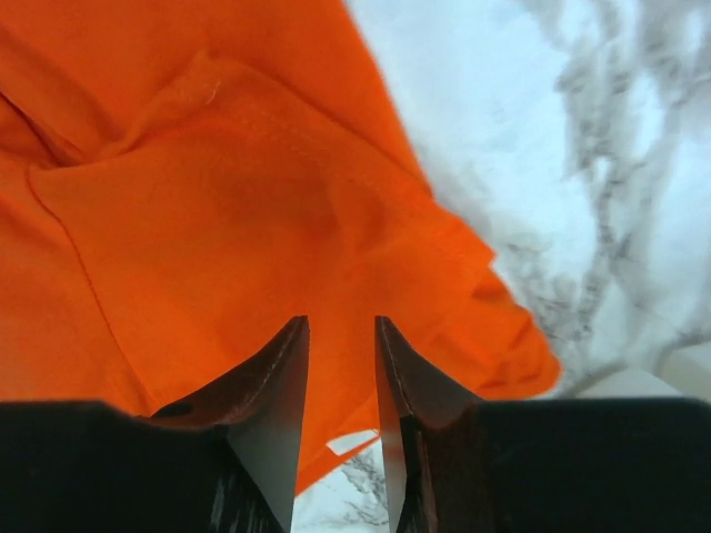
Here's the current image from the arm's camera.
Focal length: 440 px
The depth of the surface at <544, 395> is 0.282m.
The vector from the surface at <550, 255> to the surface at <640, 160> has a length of 0.063m.
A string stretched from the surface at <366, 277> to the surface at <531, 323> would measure 0.103m.
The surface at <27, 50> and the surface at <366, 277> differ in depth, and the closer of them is the surface at <27, 50>.
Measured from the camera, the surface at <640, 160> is 0.215m away.
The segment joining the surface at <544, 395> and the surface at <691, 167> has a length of 0.156m.
